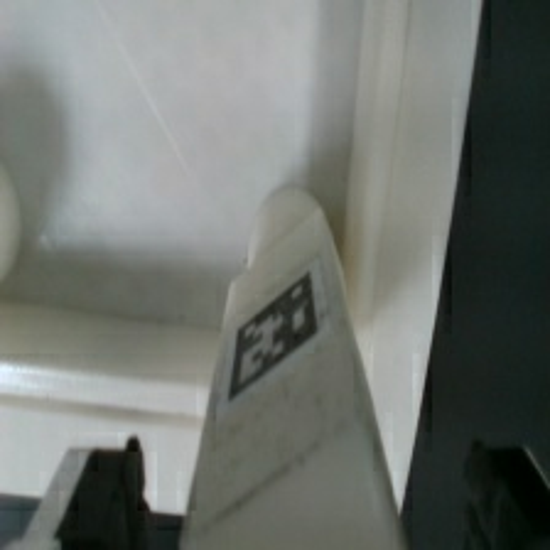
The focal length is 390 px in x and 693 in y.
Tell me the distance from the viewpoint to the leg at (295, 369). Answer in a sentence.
Seen from the camera, the leg at (295, 369) lies at a depth of 74 mm.
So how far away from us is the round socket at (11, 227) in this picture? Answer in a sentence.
The estimated depth of the round socket at (11, 227) from the camera is 136 mm.
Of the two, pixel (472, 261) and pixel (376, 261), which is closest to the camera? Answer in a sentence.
From the camera's viewpoint, the closer of pixel (472, 261) and pixel (376, 261) is pixel (376, 261).
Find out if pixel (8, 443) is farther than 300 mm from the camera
nope
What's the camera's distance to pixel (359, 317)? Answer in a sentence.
Pixel (359, 317) appears at a camera distance of 127 mm.
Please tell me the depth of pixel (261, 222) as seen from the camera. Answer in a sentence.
Pixel (261, 222) is at a depth of 139 mm.
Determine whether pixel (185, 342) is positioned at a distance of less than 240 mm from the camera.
yep
